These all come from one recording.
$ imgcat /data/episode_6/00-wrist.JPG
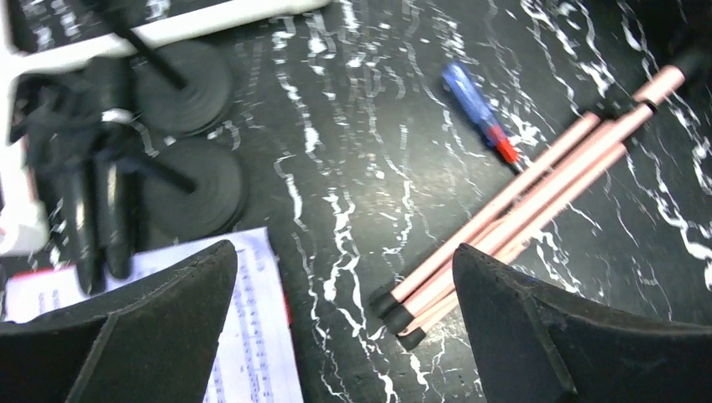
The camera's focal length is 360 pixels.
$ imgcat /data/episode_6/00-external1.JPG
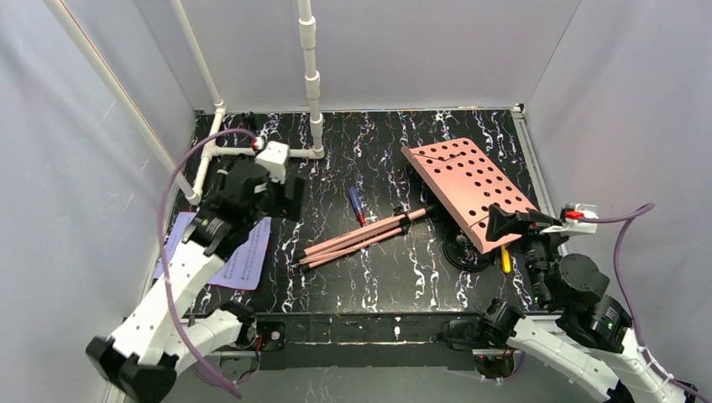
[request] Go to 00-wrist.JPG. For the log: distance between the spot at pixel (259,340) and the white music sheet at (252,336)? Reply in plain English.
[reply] Somewhere around 0.8 centimeters.
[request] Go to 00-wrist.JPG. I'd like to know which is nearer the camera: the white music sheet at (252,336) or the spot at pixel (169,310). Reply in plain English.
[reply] The spot at pixel (169,310) is in front.
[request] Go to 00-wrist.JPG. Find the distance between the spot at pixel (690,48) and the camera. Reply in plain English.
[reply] 36.2 centimeters, roughly.
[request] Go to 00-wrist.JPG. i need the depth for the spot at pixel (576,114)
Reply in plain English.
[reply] Depth: 38.7 centimeters.
